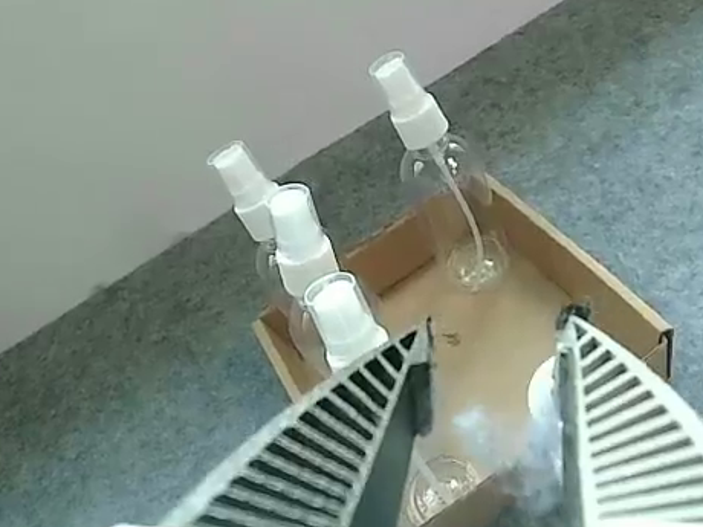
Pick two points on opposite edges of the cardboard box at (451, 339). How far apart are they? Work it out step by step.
True span ≈ 13.4 cm
Opposite edges: (370, 239), (526, 431)
Span in the image = √((526 - 370)² + (431 - 239)²) = 247 px
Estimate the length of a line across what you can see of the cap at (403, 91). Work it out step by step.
True span ≈ 4.4 cm
Opposite edges: (383, 55), (432, 144)
Span in the image = √((432 - 383)² + (144 - 55)²) = 102 px
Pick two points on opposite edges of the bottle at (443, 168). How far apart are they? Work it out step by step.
True span ≈ 3.7 cm
Opposite edges: (407, 184), (476, 154)
Span in the image = √((476 - 407)² + (184 - 154)²) = 75 px
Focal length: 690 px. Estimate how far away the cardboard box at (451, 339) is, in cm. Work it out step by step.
Distance = focal length · true span / span in the image = 690 · 13.4 / 247 = 37.4 cm
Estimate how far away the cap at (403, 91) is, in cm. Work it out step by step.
Distance = focal length · true span / span in the image = 690 · 4.4 / 102 = 29.8 cm
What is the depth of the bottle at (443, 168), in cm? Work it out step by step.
Distance = focal length · true span / span in the image = 690 · 3.7 / 75 = 34.0 cm
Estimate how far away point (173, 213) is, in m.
0.479
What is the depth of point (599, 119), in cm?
45.9
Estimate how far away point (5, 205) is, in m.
0.418
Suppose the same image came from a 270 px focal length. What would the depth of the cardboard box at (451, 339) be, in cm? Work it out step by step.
Distance = focal length · true span / span in the image = 270 · 13.4 / 247 = 14.6 cm
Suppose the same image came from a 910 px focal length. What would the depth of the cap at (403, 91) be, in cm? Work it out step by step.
Distance = focal length · true span / span in the image = 910 · 4.4 / 102 = 39.3 cm
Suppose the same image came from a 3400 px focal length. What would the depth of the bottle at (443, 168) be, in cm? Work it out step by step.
Distance = focal length · true span / span in the image = 3400 · 3.7 / 75 = 167.7 cm
